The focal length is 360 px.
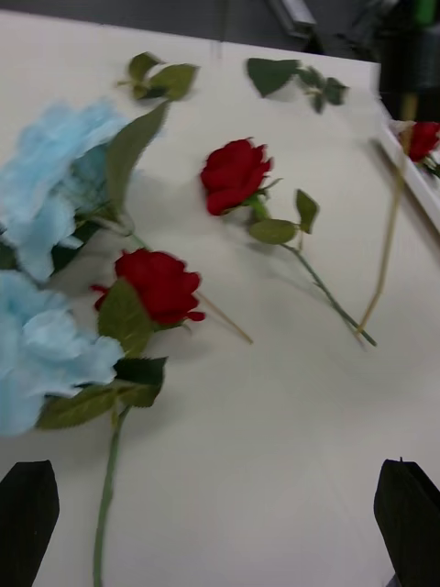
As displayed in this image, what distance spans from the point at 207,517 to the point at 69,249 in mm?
250

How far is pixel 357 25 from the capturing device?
9.427 feet

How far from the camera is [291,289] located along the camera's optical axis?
17.46 inches

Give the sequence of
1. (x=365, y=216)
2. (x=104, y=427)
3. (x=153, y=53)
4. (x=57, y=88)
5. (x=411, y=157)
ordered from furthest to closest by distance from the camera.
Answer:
(x=411, y=157) > (x=365, y=216) > (x=153, y=53) > (x=57, y=88) > (x=104, y=427)

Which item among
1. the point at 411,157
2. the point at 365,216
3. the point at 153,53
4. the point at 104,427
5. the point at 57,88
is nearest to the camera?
the point at 104,427

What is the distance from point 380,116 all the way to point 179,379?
615mm

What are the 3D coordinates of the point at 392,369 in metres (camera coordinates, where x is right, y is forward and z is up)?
(0.232, 0.475, -0.100)

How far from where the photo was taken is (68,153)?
26.0 cm

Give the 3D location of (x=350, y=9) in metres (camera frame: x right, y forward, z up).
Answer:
(1.103, 2.960, 2.370)

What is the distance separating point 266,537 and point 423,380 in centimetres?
31.7

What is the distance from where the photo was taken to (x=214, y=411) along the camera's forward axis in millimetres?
340

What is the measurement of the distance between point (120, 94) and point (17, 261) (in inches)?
10.30

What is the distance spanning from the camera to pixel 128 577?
0.262 meters

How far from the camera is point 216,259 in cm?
40.7

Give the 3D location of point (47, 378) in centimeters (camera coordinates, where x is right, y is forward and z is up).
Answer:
(-9.2, 19.3, -4.6)

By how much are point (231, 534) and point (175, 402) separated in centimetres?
12.1

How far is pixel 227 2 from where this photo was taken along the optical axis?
2.165m

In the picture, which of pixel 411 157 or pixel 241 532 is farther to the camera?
pixel 411 157

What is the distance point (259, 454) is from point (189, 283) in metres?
0.180

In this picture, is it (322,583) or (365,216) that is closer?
(322,583)

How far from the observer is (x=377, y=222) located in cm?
58.8

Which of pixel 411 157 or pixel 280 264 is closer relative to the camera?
pixel 280 264

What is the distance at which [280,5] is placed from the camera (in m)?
2.336
